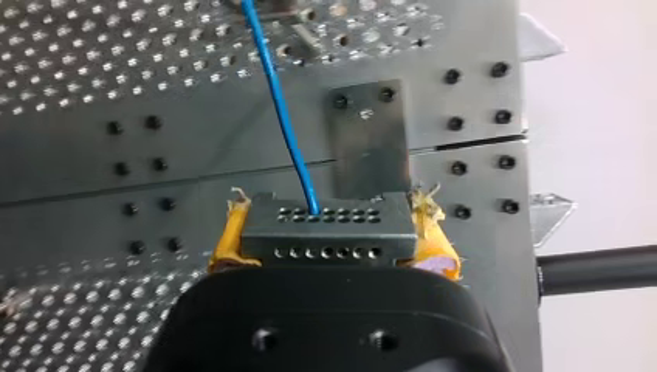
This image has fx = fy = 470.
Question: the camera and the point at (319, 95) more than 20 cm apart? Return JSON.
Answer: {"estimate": true}

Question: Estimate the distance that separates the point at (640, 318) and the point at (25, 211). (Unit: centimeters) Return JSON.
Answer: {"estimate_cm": 51}

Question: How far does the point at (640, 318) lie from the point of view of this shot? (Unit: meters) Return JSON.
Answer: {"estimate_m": 0.38}

